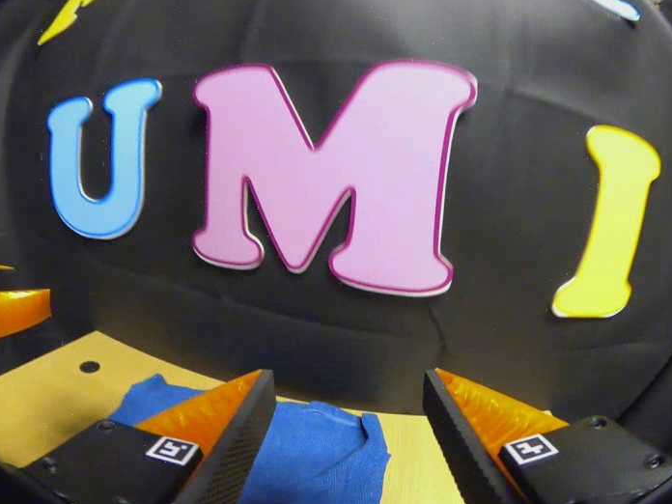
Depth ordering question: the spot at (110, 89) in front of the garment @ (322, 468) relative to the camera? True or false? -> false
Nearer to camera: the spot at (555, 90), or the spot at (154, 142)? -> spot at (555, 90)
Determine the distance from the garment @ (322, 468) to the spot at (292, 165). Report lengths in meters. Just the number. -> 0.454
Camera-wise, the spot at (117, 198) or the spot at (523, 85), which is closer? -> spot at (523, 85)
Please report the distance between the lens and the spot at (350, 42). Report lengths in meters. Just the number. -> 0.311
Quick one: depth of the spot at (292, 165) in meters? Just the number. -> 0.369
